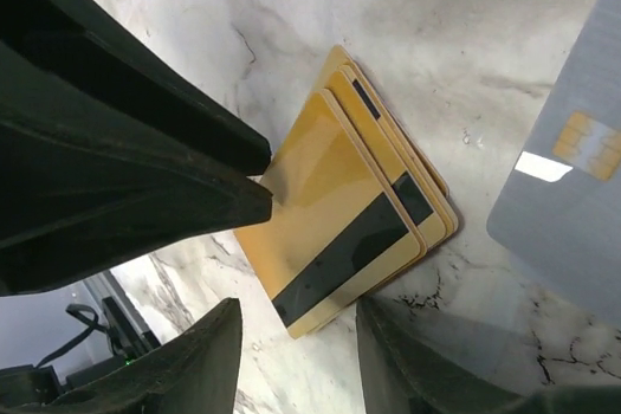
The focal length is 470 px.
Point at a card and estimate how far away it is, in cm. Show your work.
Position in the image: (336, 237)
Edges: (275, 155), (361, 294)
Size in pixels = sqrt((361 - 275)^2 + (294 - 155)^2) = 163 px
Actual size: about 5.5 cm
Distance from the camera = focal length * actual size / size in pixels = 470 * 5.5 / 163 = 15.9 cm
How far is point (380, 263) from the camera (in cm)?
13.3
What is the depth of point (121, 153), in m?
0.11
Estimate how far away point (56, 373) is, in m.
0.44
